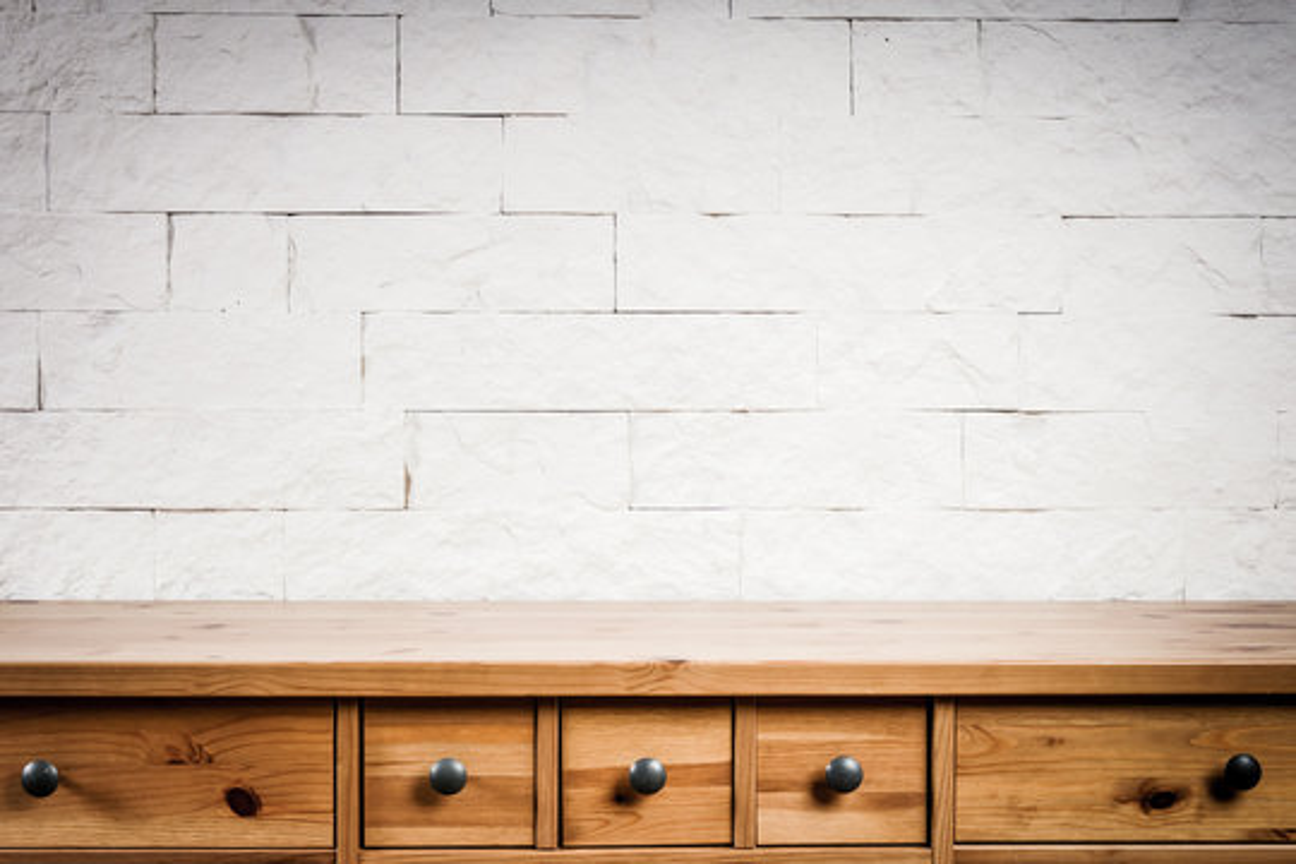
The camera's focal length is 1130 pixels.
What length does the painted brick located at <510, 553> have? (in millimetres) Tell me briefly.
Estimated 510 millimeters.
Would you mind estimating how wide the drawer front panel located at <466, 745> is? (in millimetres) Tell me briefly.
About 138 millimeters across.
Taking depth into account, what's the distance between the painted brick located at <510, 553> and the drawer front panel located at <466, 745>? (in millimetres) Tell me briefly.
~382 millimeters
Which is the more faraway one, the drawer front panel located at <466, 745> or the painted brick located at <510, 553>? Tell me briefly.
Probably the painted brick.
